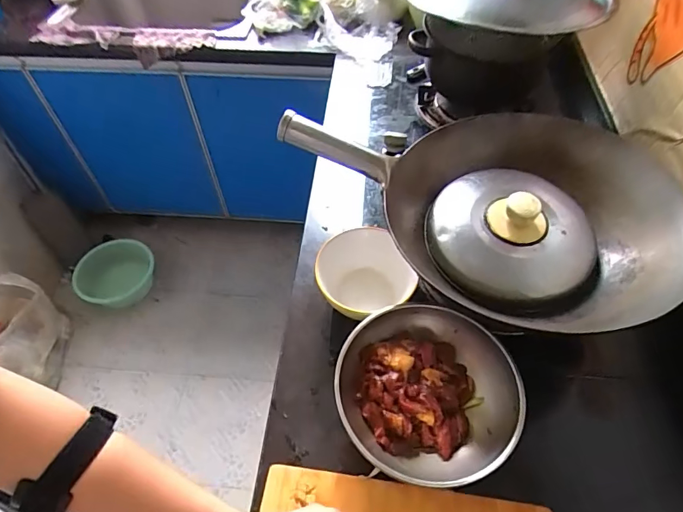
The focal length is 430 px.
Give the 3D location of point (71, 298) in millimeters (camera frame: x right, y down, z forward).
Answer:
(-1023, 159, 1647)

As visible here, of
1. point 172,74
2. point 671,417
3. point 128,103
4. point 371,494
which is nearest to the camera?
point 371,494

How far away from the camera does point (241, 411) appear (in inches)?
53.08

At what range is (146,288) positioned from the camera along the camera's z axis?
1.550m

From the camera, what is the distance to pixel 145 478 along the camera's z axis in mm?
328

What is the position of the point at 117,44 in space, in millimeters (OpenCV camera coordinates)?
(-538, -509, 1043)

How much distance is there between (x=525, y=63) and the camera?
729mm

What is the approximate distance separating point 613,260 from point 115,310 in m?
1.543

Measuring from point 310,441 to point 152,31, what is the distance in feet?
3.323

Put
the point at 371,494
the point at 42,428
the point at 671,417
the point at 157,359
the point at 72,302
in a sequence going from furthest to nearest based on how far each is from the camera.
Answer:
the point at 72,302, the point at 157,359, the point at 671,417, the point at 371,494, the point at 42,428

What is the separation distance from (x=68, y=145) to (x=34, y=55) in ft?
1.074

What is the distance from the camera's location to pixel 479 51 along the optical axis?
719 millimetres

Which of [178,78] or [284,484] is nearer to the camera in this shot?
[284,484]

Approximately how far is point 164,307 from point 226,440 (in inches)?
21.36

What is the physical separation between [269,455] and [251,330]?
1.036m

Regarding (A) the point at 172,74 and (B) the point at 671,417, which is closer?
(B) the point at 671,417

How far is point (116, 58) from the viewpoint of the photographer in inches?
42.57

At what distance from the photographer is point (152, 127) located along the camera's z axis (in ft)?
4.309

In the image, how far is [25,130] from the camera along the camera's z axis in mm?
1349

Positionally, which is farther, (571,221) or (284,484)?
(571,221)

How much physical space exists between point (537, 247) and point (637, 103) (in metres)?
0.419

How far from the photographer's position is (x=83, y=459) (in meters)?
0.313

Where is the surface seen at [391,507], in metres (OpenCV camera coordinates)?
(0.052, 0.262, 0.452)
